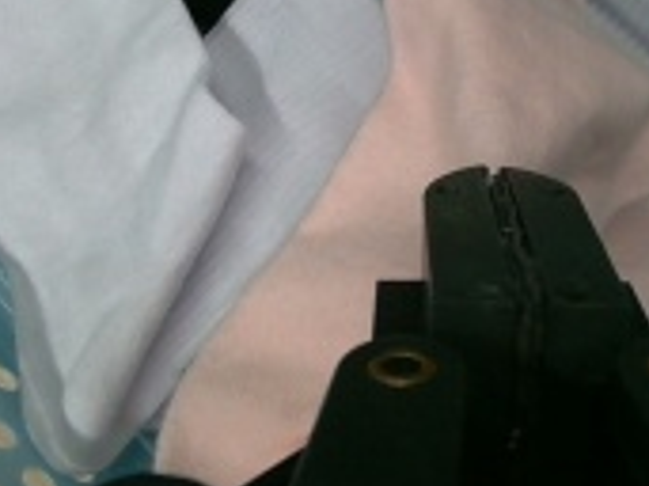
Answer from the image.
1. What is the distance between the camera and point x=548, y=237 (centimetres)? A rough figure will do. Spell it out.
nine centimetres
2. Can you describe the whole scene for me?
A black gripper with its jaws together reaches in from the lower right over a pale pink cloth. To the left is a folded piece of pale bluish-white fabric, and a blue surface with cream spots shows at the lower left edge.
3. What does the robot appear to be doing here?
Possibly handling or folding cloth
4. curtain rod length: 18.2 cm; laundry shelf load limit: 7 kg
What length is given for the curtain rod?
The curtain rod's length is given as 18.2 cm.
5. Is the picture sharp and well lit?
No, it looks soft and blurry, with rather dim lighting that leaves the darkest parts with little detail.
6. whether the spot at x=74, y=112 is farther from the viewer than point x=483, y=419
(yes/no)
yes
